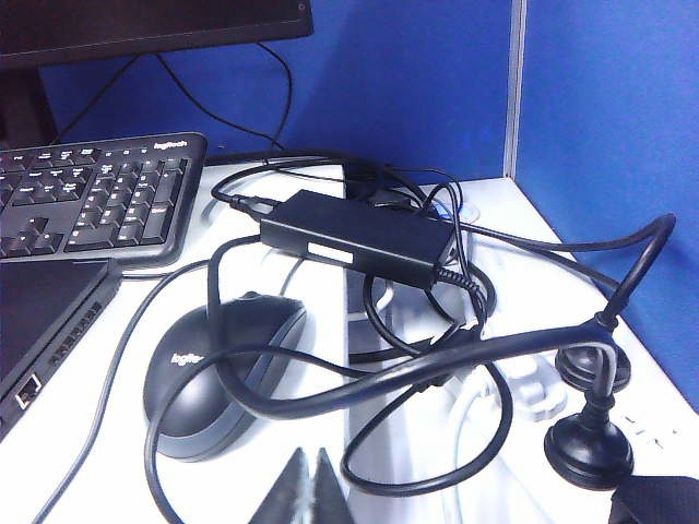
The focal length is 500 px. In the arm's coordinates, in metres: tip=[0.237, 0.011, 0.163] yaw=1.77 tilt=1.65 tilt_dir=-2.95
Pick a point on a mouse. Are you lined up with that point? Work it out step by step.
Mouse: at (223, 370)
Spot straight below the gripper: below the image
Error right in the image ≈ -0.052 m
Error up in the image ≈ 0.088 m
Image right, in the arm's axes = (cos(yaw), sin(yaw)) = (cos(1.77), sin(1.77)) = (-0.198, 0.980)
Image up, in the arm's axes = (-sin(yaw), cos(yaw)) = (-0.980, -0.198)
Move = error right × image right + error up × image up = -0.052 × (-0.198, 0.980) + 0.088 × (-0.980, -0.198) = (-0.076, -0.068) m
Goal = tip + move = (0.237, 0.011) + (-0.076, -0.068) = (0.161, -0.057) m
Distance to move = √((-0.076)² + (-0.068)²) = 0.102 m
Lined up (within 0.02 m)? 0.102 ≥ 0.02, so no
